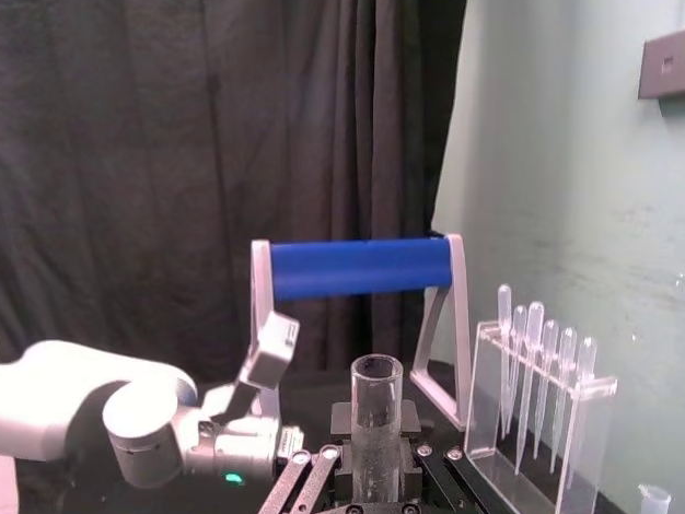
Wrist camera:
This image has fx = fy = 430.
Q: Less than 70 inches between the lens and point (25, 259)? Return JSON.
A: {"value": true}
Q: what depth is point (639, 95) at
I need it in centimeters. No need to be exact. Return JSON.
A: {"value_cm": 69}
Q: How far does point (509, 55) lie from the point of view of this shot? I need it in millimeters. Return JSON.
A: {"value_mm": 1071}
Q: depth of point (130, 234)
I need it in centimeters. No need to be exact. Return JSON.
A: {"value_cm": 125}
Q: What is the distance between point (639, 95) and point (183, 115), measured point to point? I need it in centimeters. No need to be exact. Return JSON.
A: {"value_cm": 106}
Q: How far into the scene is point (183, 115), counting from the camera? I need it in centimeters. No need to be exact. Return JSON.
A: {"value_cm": 120}
